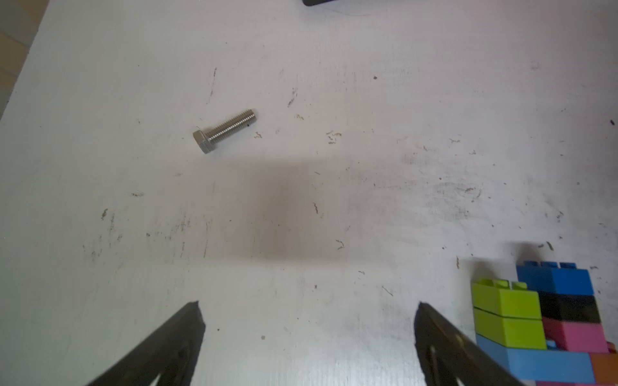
- How much do the fingers need to go left or right to get in line with the light blue crossbar at column 548, row 362?
Options: right: 7.2 inches | left: 7.2 inches
- right: 7.2 inches
- Lateral offset, tool tip to the threaded steel hex-head bolt at column 223, row 131?
Options: right: 3.5 inches | left: 3.5 inches
- left: 3.5 inches
- Is the threaded steel hex-head bolt at column 223, row 131 beyond where the jaws end up after a 5 inches advance along their pointing direction?
Options: Yes | No
- Yes
- The light blue crossbar at column 548, row 362: how far in front of the fingers, along the direction the hand points?
Options: 5.4 inches | 1.1 inches | 2.5 inches | 11.7 inches
- 1.1 inches
- Figure out if the end effector must move up or down in its own image frame to point at the threaded steel hex-head bolt at column 223, row 131.
Options: up | down
- up
